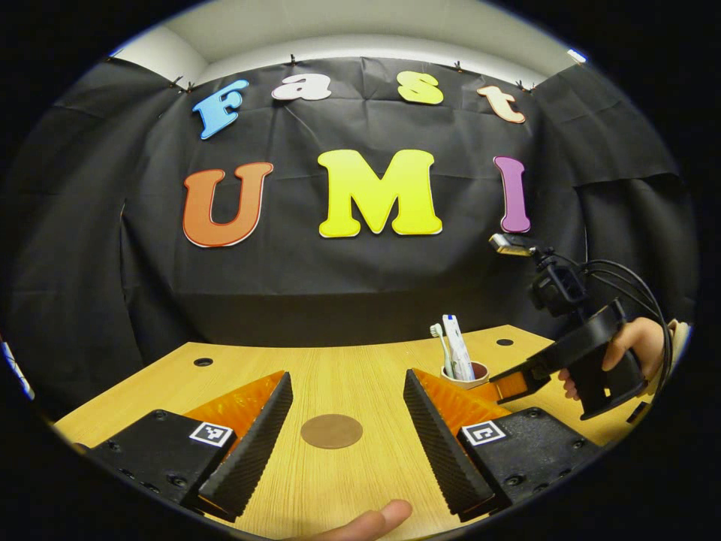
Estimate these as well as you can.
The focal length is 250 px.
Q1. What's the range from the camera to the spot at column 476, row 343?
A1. 61.5 cm

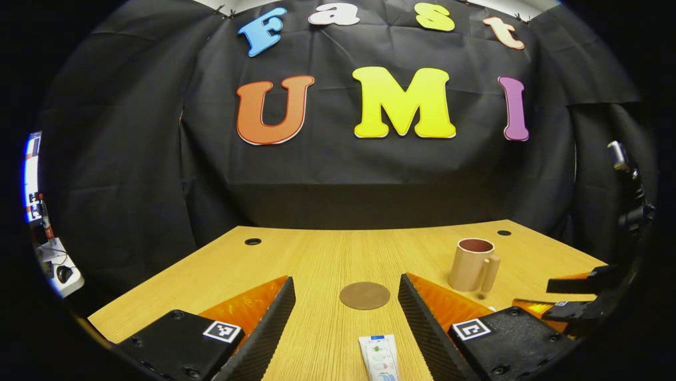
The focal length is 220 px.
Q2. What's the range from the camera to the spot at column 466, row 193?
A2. 69.4 cm

